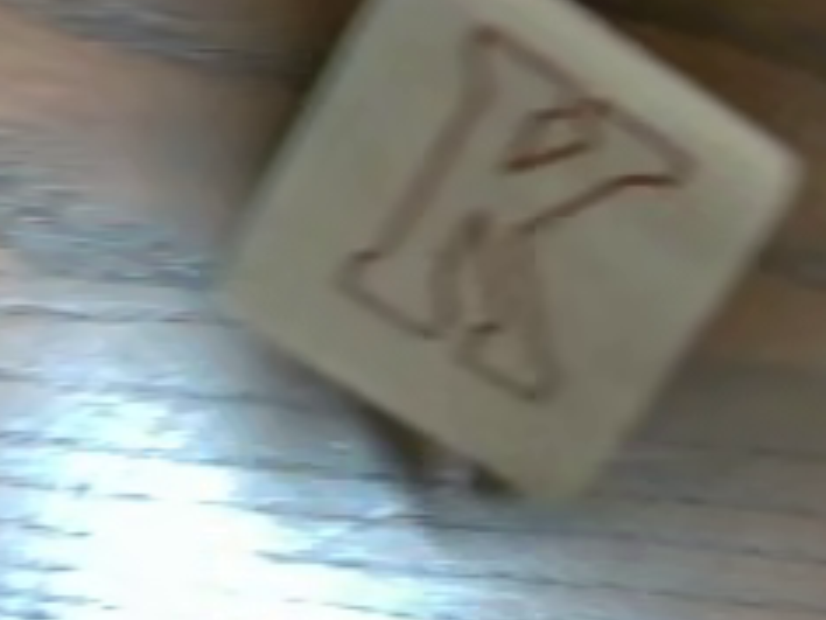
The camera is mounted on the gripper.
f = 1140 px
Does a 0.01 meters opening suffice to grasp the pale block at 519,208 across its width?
Nope
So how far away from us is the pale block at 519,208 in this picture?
Maybe 7.5 centimeters.
